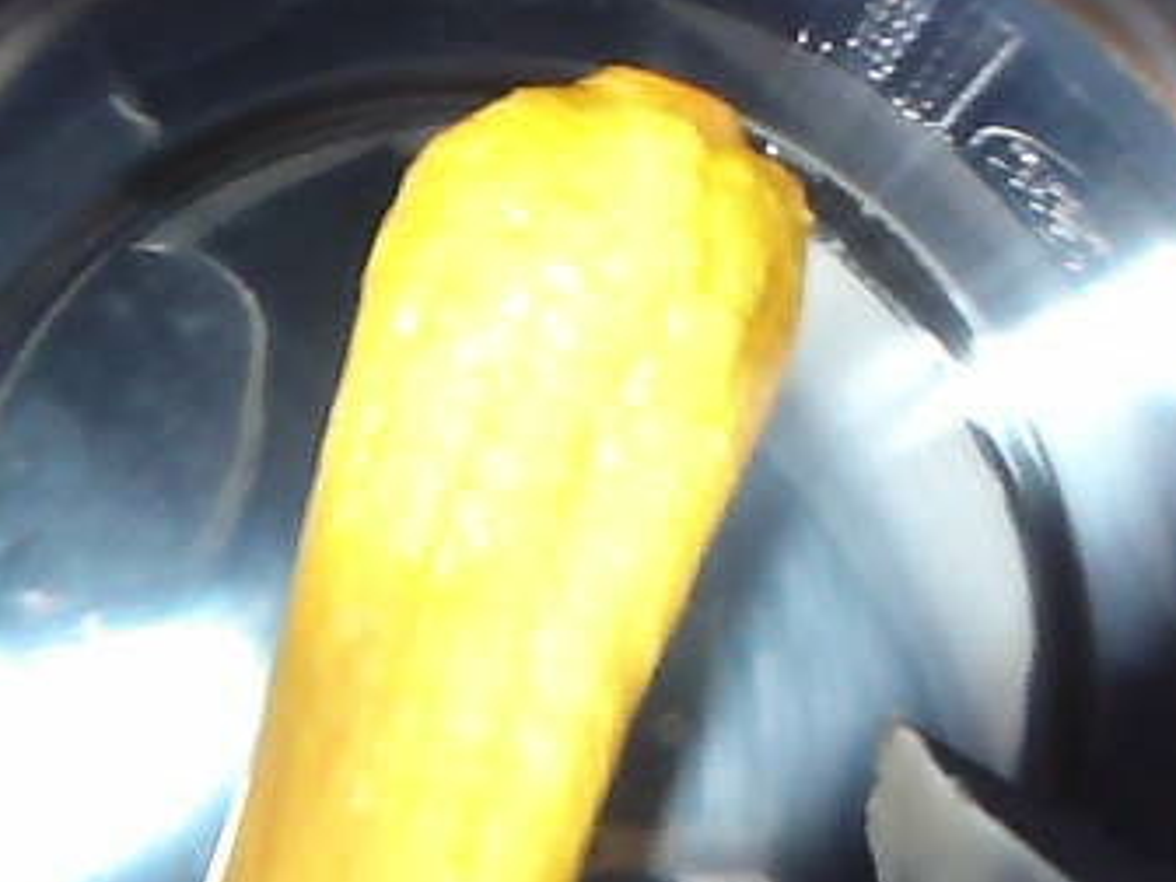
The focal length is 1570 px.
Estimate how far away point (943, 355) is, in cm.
19.0
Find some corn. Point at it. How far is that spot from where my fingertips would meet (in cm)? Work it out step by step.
Where the fingertips would meet: at (415, 761), depth ≈ 13.4 cm
Corn: at (579, 306), depth ≈ 12.8 cm
Ahead = object depth - fingertip depth = 12.8 - 13.4 = -0.6 cm
Right of the fingertips ≈ 1.3 cm
Down from the fingertips ≈ -3.8 cm
Straight-line distance = sqrt(ahead^2 + right^2 + down^2) = sqrt((-0.6)^2 + 1.3^2 + (-3.8)^2) = 4.1 cm
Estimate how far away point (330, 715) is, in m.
0.128
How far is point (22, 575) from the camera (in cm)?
19.3
